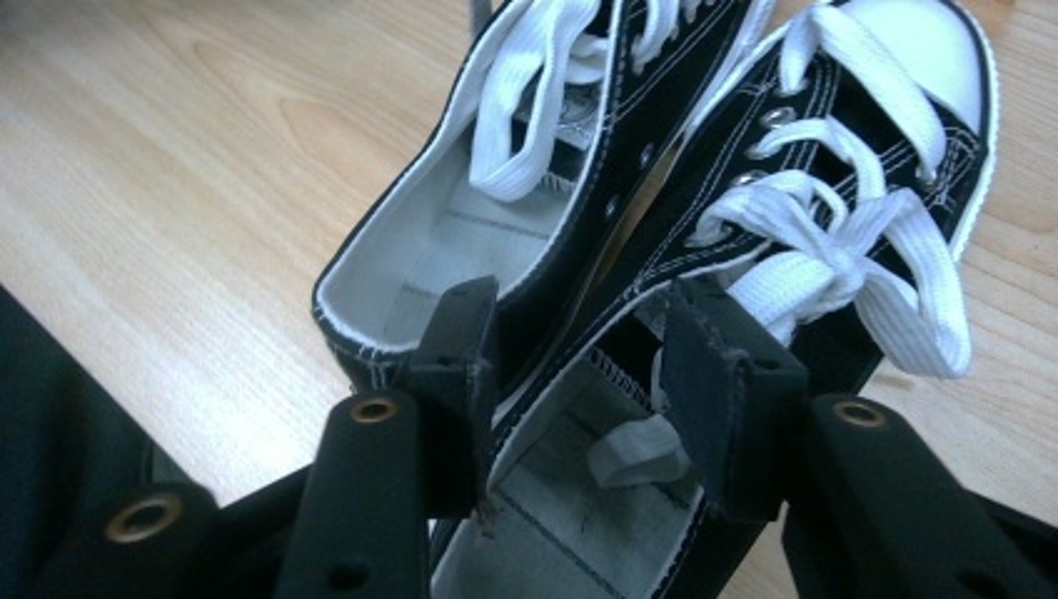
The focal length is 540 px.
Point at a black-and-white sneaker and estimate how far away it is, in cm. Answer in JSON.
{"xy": [590, 73], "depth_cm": 14.7}
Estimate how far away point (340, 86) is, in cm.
23.2
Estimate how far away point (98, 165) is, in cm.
22.7
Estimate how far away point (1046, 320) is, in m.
0.180
